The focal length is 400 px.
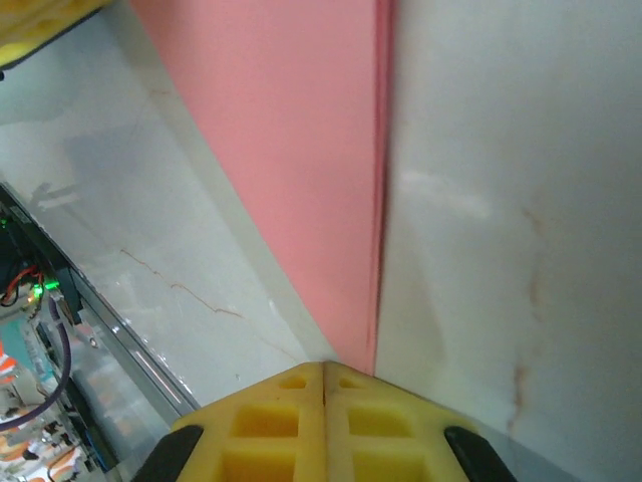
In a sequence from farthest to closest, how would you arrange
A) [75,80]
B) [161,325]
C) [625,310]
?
[161,325]
[75,80]
[625,310]

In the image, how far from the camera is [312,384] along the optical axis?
79 millimetres

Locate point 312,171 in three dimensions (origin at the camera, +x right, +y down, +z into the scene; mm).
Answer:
(-1, -13, 73)

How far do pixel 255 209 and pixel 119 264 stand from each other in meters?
0.133

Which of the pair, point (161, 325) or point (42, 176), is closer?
point (161, 325)

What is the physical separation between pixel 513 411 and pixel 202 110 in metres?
0.085

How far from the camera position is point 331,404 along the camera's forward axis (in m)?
0.071

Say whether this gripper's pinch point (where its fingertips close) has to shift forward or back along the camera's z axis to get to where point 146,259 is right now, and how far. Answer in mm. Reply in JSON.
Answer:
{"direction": "forward", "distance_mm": 64}

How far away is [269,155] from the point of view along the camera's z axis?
3.14 inches

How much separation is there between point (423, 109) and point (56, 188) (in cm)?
24.1

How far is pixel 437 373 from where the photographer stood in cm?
6.9

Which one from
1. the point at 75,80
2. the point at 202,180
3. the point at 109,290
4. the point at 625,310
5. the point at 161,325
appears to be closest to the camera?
the point at 625,310

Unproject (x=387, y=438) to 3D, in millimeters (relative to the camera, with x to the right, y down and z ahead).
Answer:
(11, 31, 61)

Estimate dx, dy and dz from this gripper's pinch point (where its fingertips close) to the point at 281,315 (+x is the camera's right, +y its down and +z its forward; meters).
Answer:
(-0.011, -0.015, 0.006)

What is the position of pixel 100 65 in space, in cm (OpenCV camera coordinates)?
(-6.6, -5.3, 11.9)

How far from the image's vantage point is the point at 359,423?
7.3cm

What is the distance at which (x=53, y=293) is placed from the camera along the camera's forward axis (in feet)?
1.193

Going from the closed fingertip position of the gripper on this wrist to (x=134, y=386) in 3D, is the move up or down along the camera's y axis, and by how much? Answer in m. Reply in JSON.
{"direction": "down", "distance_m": 0.073}

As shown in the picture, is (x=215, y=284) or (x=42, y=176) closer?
(x=215, y=284)

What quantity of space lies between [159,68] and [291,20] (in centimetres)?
4.9

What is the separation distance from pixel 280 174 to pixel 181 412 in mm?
188

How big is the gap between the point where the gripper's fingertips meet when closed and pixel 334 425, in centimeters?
2.9

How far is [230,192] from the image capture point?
0.095 meters

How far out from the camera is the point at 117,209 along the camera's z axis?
16.0cm

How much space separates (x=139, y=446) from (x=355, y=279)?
0.454m

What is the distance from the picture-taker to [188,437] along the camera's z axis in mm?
61

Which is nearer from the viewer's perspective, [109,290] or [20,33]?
[20,33]
